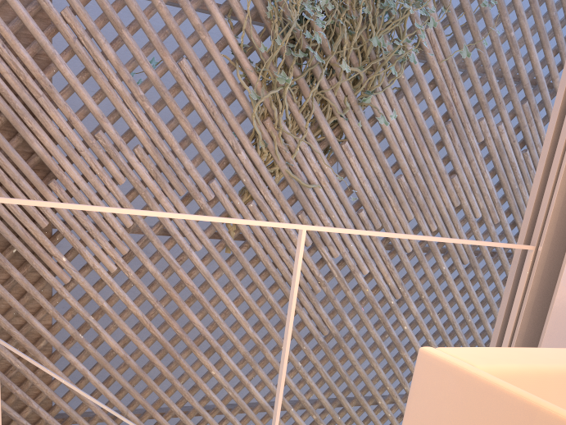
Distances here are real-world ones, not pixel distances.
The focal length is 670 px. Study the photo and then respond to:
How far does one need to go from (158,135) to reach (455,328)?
1.81 m

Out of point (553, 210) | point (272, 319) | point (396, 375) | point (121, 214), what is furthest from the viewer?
point (272, 319)

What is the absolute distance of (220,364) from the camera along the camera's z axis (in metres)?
2.97

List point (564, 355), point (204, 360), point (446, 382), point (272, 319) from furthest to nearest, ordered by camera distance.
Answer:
point (272, 319) > point (204, 360) > point (564, 355) > point (446, 382)

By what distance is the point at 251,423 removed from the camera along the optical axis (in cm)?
459

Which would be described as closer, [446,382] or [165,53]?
[446,382]

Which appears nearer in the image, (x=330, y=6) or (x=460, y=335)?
(x=330, y=6)

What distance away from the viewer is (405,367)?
3.51 metres

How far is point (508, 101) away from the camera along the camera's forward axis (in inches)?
141

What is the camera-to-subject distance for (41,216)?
2495 millimetres

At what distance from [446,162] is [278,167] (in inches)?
35.9

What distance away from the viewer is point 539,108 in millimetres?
3675

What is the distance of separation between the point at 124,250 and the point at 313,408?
3.94ft

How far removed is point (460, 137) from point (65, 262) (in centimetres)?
186

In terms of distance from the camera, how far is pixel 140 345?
2708 millimetres

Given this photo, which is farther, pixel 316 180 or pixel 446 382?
pixel 316 180

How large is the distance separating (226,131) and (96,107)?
500 millimetres

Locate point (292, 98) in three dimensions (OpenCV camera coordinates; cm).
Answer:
(3, -40, 294)

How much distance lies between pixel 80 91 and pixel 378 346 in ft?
5.70

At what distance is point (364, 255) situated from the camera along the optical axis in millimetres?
3209

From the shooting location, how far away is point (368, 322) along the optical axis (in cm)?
327

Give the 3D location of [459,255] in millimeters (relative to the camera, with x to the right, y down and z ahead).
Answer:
(865, 216, 3514)

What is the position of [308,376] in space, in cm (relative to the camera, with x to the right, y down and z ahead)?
(13, 73, 314)
